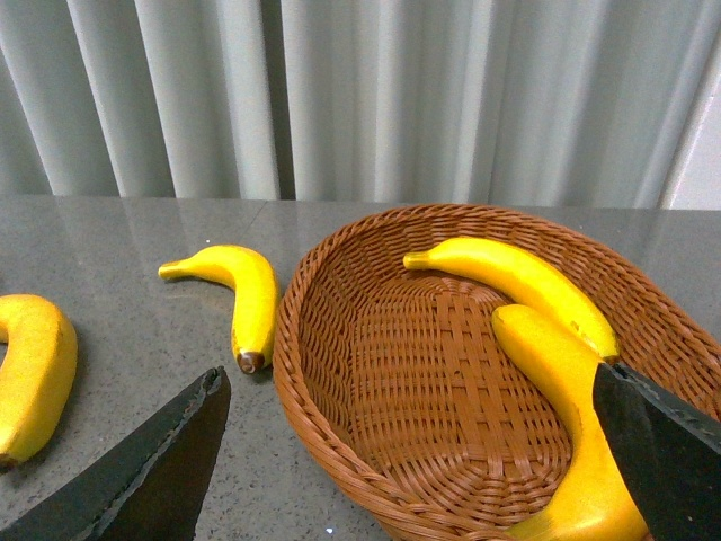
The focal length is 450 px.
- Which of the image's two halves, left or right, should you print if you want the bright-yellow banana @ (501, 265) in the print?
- Right.
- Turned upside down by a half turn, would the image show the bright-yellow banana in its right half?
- No.
